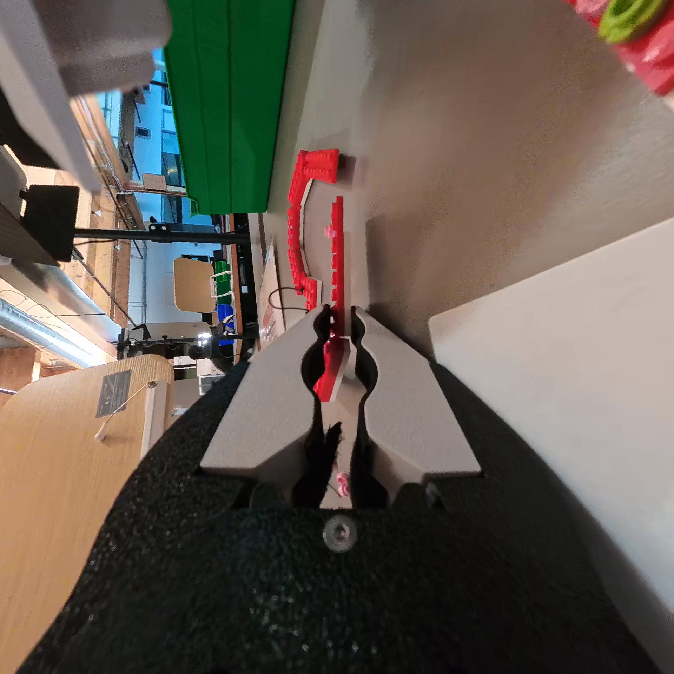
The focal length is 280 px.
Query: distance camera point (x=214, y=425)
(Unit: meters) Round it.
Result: ~0.07 meters
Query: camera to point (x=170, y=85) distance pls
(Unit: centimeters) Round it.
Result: ~25 centimeters
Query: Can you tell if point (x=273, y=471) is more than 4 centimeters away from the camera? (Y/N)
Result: Y
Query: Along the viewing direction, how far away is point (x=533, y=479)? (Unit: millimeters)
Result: ~62 millimeters
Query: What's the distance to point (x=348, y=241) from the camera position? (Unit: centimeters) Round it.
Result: ~15 centimeters
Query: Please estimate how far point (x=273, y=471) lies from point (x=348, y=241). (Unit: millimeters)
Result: ~119 millimeters
